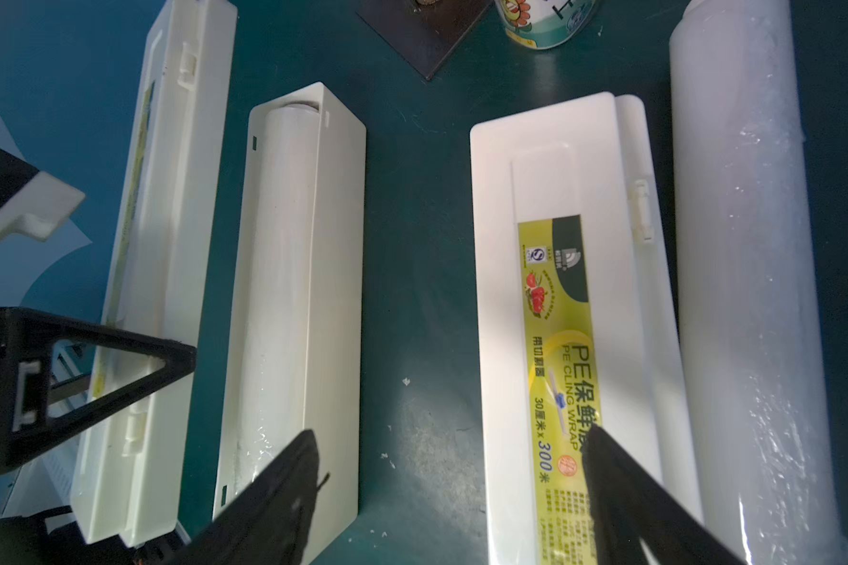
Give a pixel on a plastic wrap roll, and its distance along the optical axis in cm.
(282, 277), 25.1 centimetres
